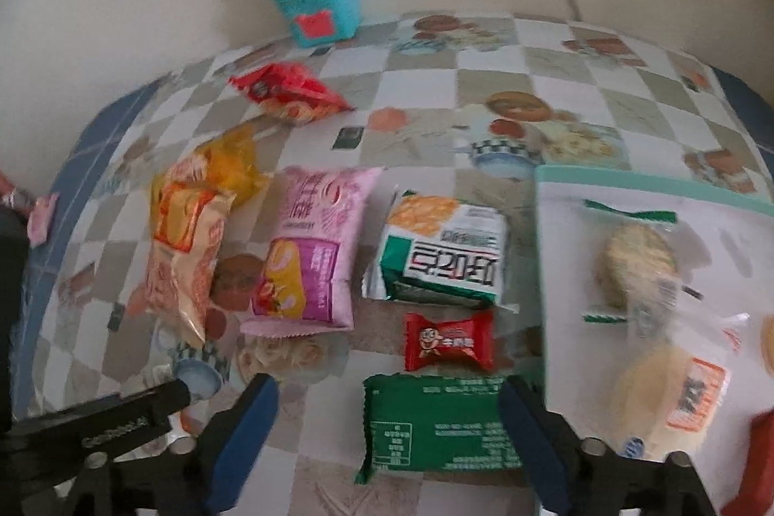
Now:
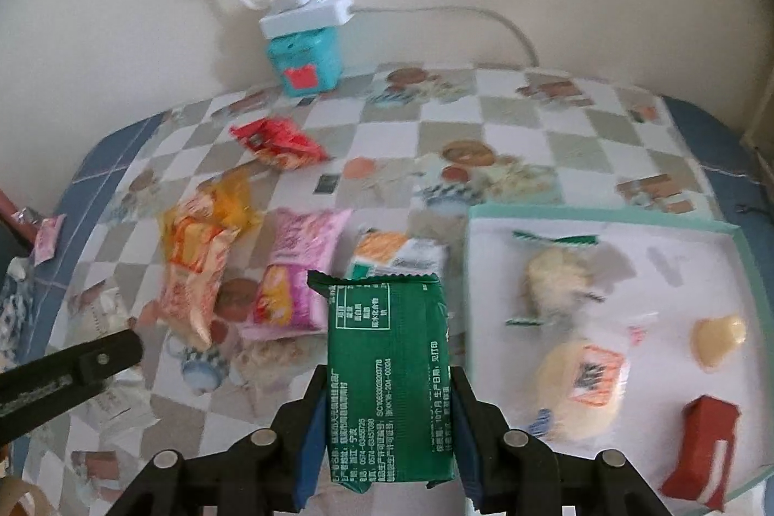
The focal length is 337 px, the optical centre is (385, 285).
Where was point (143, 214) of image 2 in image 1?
[136, 185]
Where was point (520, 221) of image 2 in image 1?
[592, 188]
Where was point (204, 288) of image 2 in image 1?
[195, 269]
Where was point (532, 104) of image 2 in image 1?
[582, 59]
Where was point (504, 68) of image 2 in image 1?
[546, 20]
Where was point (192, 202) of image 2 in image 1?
[182, 165]
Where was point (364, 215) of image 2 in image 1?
[398, 175]
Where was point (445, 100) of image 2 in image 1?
[483, 48]
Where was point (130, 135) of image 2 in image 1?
[128, 103]
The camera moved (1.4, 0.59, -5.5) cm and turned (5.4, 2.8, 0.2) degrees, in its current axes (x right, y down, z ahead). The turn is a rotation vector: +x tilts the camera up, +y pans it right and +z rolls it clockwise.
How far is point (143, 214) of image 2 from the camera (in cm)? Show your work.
In image 1: (136, 185)
Lens distortion: too large to triangulate
Depth by eye ≈ 32.8 cm
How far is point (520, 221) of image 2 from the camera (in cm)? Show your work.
In image 1: (592, 188)
Lens distortion: too large to triangulate
Depth by eye ≈ 23.0 cm
